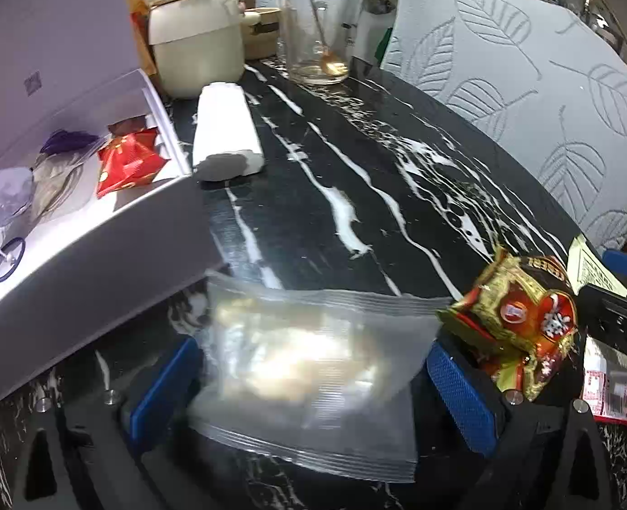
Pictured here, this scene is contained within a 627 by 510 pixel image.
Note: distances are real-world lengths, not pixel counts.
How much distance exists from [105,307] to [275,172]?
0.128 meters

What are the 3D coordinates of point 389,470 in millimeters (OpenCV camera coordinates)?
(31, 86, 85)

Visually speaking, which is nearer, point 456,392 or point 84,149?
point 456,392

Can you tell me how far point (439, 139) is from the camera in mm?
211

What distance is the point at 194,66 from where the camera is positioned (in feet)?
0.667

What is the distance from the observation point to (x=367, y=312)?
0.399 feet

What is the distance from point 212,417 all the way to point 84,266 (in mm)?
79

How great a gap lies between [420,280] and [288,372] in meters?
0.078

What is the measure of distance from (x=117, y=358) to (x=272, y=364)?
0.078m

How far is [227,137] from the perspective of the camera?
16.5cm

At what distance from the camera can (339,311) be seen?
12.1 cm

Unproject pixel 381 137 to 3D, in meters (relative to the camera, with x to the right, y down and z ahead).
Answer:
(0.054, -0.094, 0.205)

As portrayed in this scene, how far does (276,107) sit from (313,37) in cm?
9.0

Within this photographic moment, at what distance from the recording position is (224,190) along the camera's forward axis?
0.164 meters

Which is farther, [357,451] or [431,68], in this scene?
[431,68]

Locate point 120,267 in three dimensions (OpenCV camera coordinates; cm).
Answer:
(-7.7, 0.5, 9.2)

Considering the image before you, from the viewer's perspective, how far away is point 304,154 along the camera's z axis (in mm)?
187

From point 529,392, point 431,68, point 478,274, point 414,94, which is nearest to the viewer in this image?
point 529,392

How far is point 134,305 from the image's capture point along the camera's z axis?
11.1cm

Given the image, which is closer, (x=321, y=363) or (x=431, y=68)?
(x=321, y=363)

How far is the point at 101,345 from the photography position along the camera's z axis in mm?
106

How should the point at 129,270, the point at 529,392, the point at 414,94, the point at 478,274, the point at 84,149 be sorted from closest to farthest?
the point at 529,392, the point at 129,270, the point at 478,274, the point at 84,149, the point at 414,94

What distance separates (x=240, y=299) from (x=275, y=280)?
19mm
